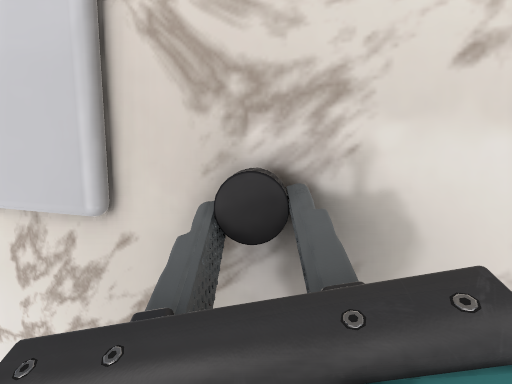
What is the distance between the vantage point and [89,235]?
20.9 centimetres

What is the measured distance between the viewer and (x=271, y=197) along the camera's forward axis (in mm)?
132

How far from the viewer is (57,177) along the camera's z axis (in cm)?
18.8

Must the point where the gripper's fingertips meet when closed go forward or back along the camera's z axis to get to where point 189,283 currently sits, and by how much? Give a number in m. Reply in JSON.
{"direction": "back", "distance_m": 0.057}

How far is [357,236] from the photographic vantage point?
0.15m

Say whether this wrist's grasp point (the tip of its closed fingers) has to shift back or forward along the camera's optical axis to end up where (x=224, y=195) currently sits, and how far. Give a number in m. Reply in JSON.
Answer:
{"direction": "back", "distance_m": 0.019}

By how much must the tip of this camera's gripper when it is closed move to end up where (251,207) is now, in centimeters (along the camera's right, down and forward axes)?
(-0.2, -0.2, -1.9)

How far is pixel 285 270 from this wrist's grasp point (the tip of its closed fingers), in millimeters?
41

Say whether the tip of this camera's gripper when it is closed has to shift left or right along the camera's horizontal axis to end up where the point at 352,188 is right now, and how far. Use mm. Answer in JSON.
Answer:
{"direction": "right", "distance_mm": 50}

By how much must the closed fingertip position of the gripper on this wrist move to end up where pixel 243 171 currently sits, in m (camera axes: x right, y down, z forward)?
(-0.006, -0.019, -0.012)

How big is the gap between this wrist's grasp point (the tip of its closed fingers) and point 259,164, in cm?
2.6

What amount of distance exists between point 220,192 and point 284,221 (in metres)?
0.03

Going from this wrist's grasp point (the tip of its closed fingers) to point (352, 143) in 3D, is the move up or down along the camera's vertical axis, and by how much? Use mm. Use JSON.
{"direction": "up", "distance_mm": 33}

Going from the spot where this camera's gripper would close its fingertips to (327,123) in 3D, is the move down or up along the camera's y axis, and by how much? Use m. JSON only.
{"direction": "up", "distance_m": 0.044}

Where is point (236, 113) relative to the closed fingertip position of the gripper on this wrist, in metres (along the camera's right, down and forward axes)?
(-0.011, -0.054, 0.008)

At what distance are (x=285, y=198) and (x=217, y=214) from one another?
0.03m

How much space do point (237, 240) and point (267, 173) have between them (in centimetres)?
3.6

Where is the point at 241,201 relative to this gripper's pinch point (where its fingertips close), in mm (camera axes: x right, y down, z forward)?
(-6, -5, -19)

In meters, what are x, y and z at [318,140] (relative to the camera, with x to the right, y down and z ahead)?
(0.033, -0.027, 0.147)

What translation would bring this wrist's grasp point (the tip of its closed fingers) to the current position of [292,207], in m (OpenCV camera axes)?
(0.016, -0.002, -0.028)
